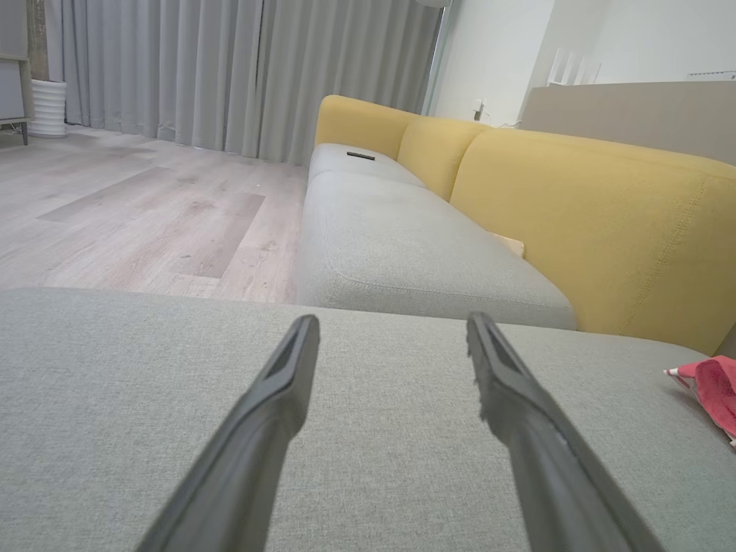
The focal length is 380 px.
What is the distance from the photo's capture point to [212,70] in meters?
3.32

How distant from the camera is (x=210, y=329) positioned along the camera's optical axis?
0.38 meters

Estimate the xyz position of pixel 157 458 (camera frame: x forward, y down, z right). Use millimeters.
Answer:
(235, 115, -132)

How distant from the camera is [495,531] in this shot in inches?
8.78

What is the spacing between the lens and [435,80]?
334.1cm

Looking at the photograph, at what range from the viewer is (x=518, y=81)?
6.192ft

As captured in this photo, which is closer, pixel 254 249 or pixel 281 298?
pixel 281 298

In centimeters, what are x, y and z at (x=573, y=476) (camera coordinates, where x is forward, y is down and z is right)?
(5.7, 3.3, 3.3)

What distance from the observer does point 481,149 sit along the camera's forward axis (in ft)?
4.95

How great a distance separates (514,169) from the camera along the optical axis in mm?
1219

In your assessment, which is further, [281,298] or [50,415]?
[281,298]

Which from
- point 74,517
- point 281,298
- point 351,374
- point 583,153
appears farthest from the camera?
point 281,298

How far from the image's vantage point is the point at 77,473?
0.711 feet

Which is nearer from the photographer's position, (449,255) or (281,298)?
(449,255)

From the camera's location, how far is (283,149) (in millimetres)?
3650

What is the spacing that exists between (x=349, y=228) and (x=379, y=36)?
324.0cm

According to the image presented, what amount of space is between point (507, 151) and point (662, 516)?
1.25 meters

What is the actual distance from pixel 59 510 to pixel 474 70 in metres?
2.87

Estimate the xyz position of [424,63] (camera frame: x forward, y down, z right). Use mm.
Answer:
(3510, -1976, 524)

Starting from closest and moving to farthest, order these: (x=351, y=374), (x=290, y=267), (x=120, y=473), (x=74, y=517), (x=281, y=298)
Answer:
1. (x=74, y=517)
2. (x=120, y=473)
3. (x=351, y=374)
4. (x=281, y=298)
5. (x=290, y=267)

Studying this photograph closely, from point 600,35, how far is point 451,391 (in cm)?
212.3

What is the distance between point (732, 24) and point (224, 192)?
2.37 metres

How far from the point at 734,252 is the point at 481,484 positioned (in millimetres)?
761
